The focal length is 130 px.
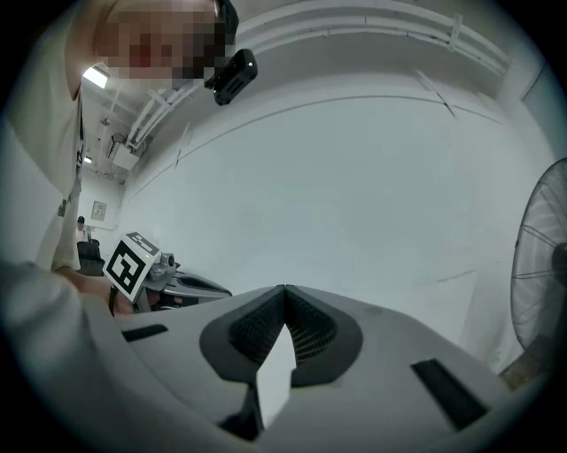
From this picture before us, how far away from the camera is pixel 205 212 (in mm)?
856

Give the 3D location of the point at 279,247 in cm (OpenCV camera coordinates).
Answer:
(-2.7, 11.2, 63.2)

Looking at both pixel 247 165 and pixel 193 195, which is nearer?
pixel 247 165

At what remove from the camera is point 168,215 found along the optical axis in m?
1.060

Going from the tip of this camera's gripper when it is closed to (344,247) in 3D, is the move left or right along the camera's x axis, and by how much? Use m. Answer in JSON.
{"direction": "right", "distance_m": 0.256}

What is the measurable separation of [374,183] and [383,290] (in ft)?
1.534

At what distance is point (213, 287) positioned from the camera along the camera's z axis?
0.205m

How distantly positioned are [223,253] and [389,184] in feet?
3.079

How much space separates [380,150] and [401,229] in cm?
39.9

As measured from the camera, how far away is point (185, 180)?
3.440 ft

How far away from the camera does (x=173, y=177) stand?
3.856 ft

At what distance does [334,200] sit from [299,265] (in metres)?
0.337

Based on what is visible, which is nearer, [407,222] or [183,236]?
[407,222]

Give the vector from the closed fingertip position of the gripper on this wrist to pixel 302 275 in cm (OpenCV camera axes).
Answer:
(8.4, 17.8, 46.5)

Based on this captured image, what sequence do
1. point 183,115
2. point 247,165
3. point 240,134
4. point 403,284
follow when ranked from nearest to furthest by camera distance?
point 403,284 → point 247,165 → point 240,134 → point 183,115

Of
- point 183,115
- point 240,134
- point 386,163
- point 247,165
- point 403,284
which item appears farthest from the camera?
point 183,115

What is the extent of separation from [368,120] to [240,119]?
38.38 inches

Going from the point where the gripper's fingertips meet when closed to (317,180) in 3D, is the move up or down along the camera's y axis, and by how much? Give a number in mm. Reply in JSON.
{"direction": "up", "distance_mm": 267}

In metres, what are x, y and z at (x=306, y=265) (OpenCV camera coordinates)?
(0.096, 0.186, 0.573)

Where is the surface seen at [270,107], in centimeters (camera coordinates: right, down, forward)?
(-11.4, -90.9, 84.6)

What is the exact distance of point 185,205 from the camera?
967 mm

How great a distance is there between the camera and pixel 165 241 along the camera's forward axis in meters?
1.018

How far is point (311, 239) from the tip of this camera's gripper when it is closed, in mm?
497

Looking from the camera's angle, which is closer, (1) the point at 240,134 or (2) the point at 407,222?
(2) the point at 407,222

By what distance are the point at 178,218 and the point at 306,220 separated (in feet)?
3.560

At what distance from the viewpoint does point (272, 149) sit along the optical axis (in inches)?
29.59

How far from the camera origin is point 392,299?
1.392ft
